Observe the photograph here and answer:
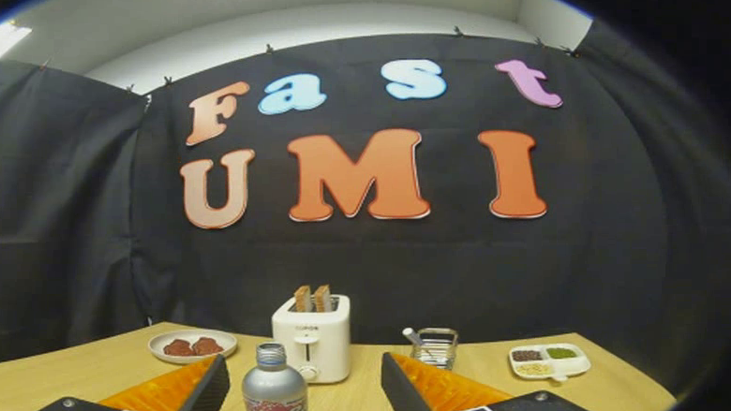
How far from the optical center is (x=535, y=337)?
2.202 feet

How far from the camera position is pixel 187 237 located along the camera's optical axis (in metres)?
0.864

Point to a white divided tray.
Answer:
(549, 360)

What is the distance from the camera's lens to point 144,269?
0.839 meters

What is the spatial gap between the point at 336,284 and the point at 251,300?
0.270m

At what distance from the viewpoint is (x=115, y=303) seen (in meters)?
0.727

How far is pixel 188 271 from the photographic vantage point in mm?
846

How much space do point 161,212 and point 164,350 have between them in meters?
0.591

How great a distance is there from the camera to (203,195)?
873 mm

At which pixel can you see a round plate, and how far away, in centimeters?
(192, 345), 55.5 centimeters

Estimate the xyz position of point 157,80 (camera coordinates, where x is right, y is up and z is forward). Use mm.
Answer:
(-1024, 835, 1241)

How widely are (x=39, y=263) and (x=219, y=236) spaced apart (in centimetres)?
61.3

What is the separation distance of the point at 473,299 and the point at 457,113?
21.81 inches

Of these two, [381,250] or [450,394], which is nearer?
[450,394]

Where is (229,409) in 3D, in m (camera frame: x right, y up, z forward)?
(-0.187, -0.343, 0.321)

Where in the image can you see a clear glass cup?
(435, 347)

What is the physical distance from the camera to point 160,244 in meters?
0.862

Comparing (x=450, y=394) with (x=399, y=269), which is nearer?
(x=450, y=394)

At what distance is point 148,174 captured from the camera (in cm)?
92.2

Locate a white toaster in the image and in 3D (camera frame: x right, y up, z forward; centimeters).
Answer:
(312,338), at (-7.4, -23.0, 41.8)
